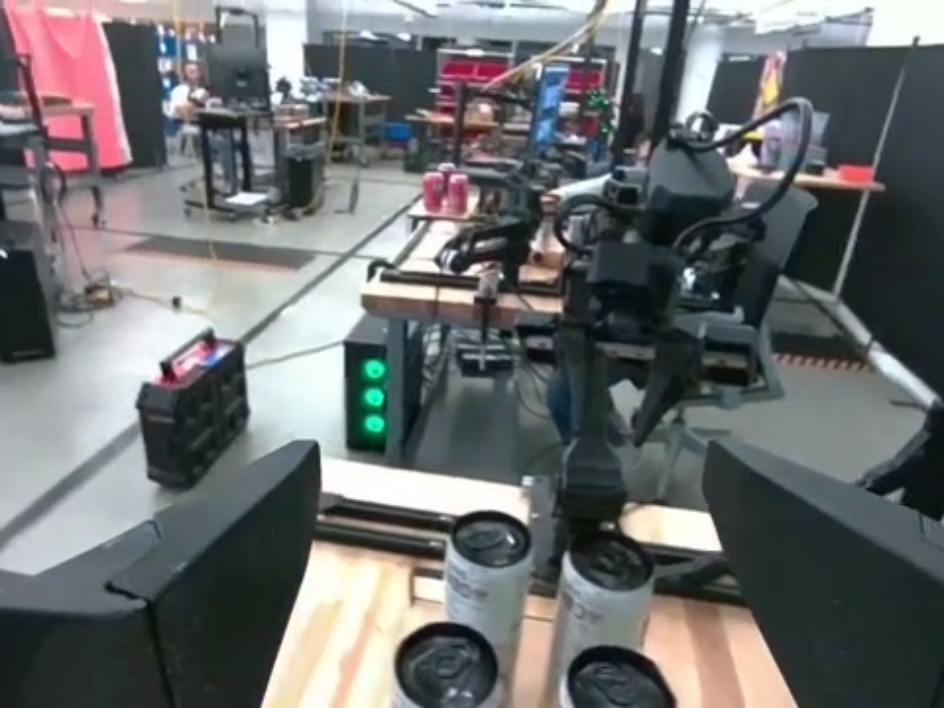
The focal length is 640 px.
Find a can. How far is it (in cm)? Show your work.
Pixel: (445, 655)
Opposite edges: (394, 664), (496, 664)
Apparent size = 496 - 394 = 102 px
Real size ~ 5.2 cm
Depth = focal length * real size / apparent size = 640 * 5.2 / 102 = 32.6 cm
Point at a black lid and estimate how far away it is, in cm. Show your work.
Pixel: (488, 533)
Opposite edges: (453, 539), (530, 539)
Apparent size = 530 - 453 = 77 px
Real size ~ 5.1 cm
Depth = focal length * real size / apparent size = 640 * 5.1 / 77 = 42.4 cm
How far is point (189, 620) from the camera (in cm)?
6.5
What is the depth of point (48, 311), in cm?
315.5
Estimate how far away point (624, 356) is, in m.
0.51
